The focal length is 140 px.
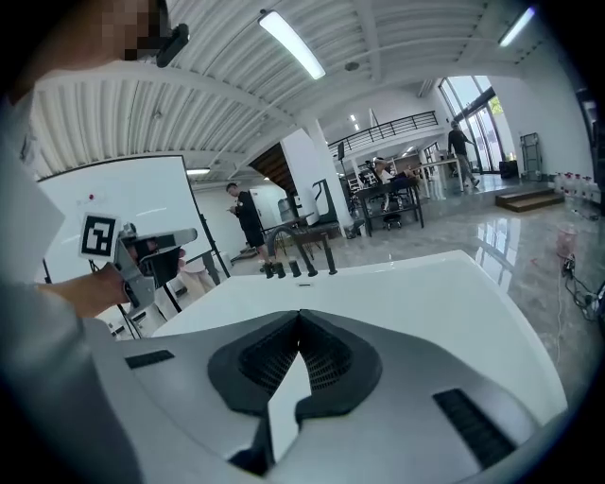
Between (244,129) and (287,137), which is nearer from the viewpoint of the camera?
(244,129)

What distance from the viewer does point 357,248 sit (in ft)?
7.495

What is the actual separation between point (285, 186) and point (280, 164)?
0.951 meters

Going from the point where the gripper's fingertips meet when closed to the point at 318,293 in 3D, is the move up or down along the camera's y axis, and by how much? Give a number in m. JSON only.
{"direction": "down", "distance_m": 0.206}

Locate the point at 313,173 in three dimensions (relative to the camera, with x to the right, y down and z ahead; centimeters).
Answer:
(42.1, -186.7, 390.1)

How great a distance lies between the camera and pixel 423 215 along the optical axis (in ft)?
7.504

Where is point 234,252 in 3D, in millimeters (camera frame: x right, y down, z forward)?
(-2147, 493, 4572)

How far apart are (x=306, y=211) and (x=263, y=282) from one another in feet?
9.431

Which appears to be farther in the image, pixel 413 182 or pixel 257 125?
pixel 257 125

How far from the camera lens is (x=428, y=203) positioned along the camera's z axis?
2.207m

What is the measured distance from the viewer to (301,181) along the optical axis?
11.410 feet

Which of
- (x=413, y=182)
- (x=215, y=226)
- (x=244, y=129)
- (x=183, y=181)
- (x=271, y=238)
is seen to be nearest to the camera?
(x=271, y=238)

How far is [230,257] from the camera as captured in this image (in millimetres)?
4437

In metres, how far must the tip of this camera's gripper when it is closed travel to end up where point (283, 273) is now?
0.736

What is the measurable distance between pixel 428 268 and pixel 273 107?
10.630 ft

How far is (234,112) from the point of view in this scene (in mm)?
1944

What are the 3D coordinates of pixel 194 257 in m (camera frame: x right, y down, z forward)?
(-0.829, 0.154, 0.986)

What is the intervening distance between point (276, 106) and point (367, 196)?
2.438 metres

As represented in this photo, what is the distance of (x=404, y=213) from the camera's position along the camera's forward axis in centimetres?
256.2

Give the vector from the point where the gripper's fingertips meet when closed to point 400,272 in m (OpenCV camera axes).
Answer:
(0.414, 0.085, 0.389)

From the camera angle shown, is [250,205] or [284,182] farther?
[284,182]

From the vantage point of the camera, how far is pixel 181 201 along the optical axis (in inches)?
37.57

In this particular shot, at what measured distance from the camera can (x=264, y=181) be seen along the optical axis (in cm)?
518.1

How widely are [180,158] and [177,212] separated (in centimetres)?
51.5

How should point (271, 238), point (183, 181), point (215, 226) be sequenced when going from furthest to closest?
point (215, 226), point (183, 181), point (271, 238)

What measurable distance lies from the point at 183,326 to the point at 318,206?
11.512 feet

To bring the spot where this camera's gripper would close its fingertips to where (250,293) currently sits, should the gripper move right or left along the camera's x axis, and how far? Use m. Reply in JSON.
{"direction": "left", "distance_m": 0.279}
